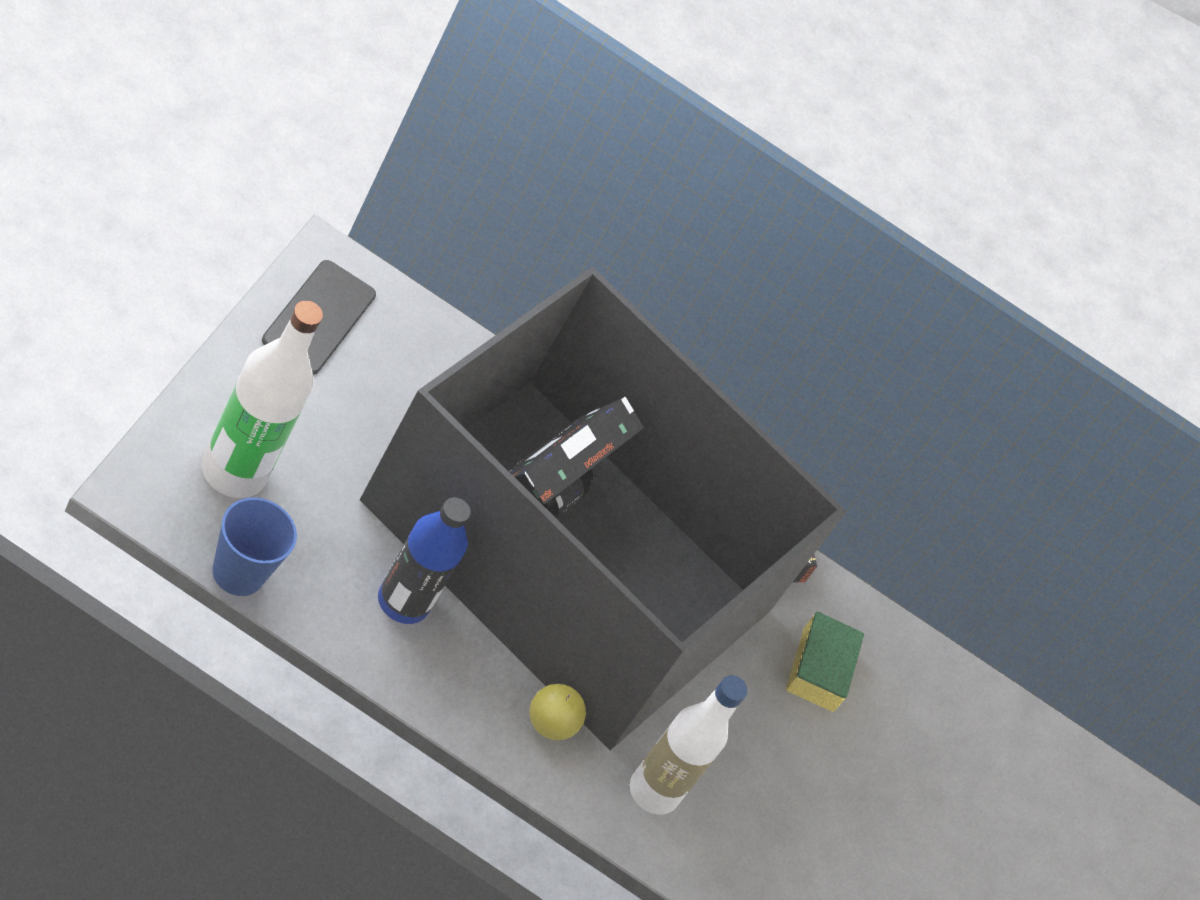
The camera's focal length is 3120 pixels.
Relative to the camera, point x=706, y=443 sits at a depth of 353 cm.
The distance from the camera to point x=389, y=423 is 358 cm.
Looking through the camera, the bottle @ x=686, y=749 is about 330 cm away.
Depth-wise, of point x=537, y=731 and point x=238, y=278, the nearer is point x=537, y=731.
